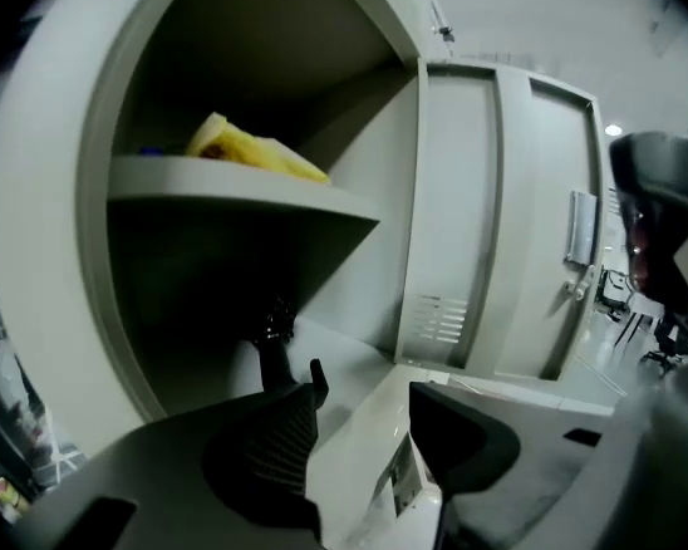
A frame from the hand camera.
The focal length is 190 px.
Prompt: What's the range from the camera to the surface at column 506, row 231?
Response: 16.9 centimetres

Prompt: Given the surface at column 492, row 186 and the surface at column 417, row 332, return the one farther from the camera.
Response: the surface at column 417, row 332

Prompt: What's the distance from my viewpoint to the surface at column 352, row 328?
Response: 31.5 centimetres

